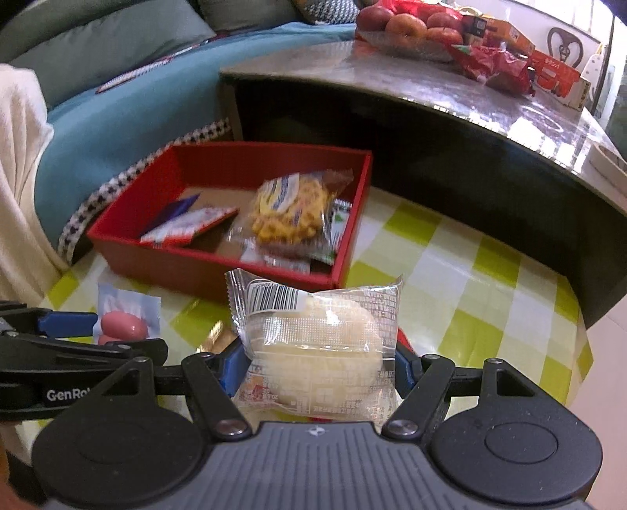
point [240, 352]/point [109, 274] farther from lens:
point [109, 274]
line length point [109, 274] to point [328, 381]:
33.1 cm
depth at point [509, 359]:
21.2 cm
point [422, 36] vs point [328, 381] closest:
point [328, 381]
